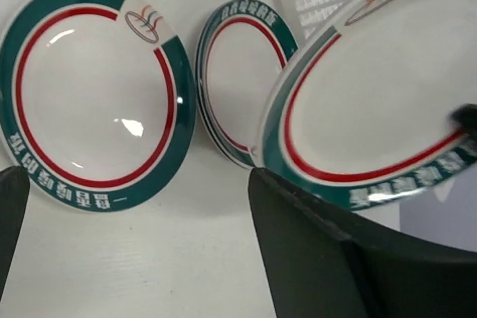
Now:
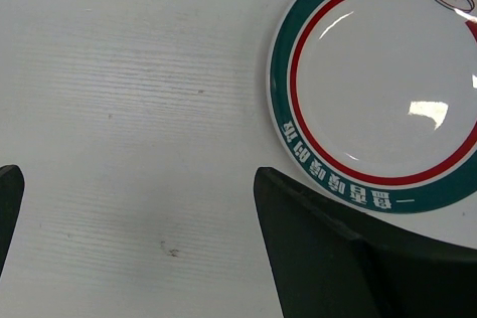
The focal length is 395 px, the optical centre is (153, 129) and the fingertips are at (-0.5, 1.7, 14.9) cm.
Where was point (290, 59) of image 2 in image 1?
[15, 71]
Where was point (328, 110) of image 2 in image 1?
[53, 122]
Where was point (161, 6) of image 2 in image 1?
out of view
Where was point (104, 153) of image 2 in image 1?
out of view
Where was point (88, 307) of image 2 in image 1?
out of view
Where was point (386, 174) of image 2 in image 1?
[104, 178]
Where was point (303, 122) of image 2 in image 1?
[30, 133]
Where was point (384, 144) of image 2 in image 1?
[101, 151]
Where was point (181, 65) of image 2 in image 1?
out of view
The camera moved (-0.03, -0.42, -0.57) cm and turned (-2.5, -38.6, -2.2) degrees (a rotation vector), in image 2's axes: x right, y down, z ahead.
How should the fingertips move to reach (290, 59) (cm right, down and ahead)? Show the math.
Same point in image 1: (15, 71)
Lens distortion: small
Without the rotation = (15, 71) rotated by (2.5, 38.6, 2.2) degrees = (294, 52)
Shift in y = 52 - 59 = -7 px, too small to triangulate
Estimated depth ≈ 29.9 cm
Right of the camera = (x - centre x) × depth / focal length = (290 - 153) × 29.9 / 395 = 10.4 cm
Down from the camera = (y - centre y) × depth / focal length = (59 - 129) × 29.9 / 395 = -5.3 cm
Offset = (right, down, depth) - fingertips = (10.4, -5.3, 29.9) - (-0.5, 1.7, 14.9) = (10.9, -7.0, 15.0) cm
Between the fingers? no
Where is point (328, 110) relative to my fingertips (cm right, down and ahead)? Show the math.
Same point in image 1: (53, 122)
Lens distortion: small
Without the rotation = (53, 122) rotated by (2.5, 38.6, 2.2) degrees = (333, 104)
Shift in y = 104 - 110 = -6 px, too small to triangulate
Estimated depth ≈ 30.6 cm
Right of the camera ≈ 13.7 cm
Down from the camera ≈ -1.4 cm
Offset = (right, down, depth) - fingertips = (13.7, -1.4, 30.6) - (-0.5, 1.7, 14.9) = (14.2, -3.1, 15.7) cm
Between the fingers? no
